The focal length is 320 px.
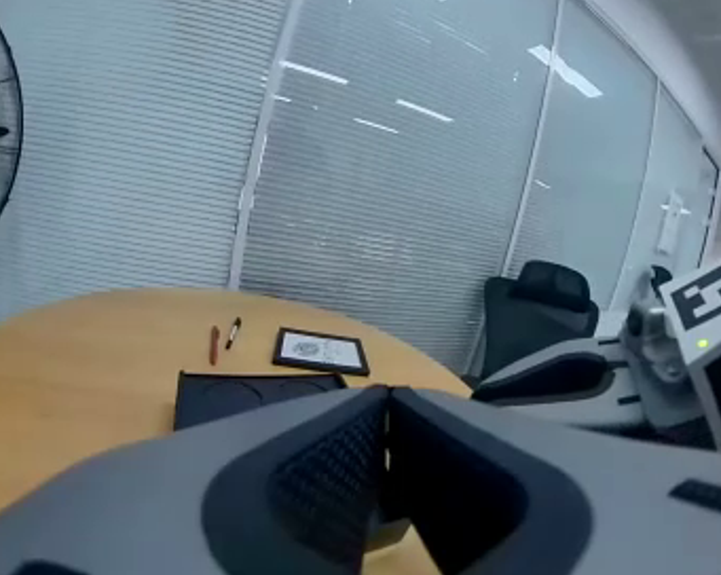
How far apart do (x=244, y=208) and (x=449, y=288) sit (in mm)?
836

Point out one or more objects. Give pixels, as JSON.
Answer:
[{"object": "glass partition", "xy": [400, 77]}]

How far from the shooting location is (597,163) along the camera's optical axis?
4.315 ft

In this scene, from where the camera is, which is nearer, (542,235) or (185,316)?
(185,316)

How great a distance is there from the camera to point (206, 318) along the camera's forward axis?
74.6 centimetres

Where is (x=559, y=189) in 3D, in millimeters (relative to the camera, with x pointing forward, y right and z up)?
(1281, 931, 438)

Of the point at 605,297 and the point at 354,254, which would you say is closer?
the point at 354,254

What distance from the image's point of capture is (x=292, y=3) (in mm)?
739

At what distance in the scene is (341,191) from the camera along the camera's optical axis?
1.011 m

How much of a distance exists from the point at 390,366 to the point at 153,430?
49.3 centimetres

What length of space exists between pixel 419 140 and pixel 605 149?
44.95 inches

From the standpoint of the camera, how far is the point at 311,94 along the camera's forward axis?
2.857ft

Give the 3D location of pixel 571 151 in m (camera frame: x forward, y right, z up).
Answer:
(1.234, 1.005, 0.622)

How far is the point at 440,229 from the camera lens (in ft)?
3.833

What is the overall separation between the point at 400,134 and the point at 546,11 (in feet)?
3.175

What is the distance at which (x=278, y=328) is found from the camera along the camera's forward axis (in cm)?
79.4

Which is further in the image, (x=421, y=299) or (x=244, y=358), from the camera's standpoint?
(x=421, y=299)

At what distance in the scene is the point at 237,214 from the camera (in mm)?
944
